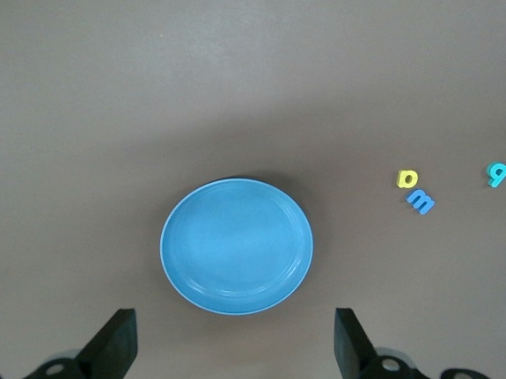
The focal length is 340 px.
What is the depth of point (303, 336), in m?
0.52
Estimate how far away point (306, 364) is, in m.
0.54
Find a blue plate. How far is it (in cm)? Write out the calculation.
Location: (236, 244)
Endpoints: (160, 246), (311, 246)
Size in the image = 311 - 160 = 151 px
Actual size ≈ 19.7 cm
Depth = focal length * actual size / size in the image = 340 * 19.7 / 151 = 44.4 cm
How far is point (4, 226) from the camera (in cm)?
43.5
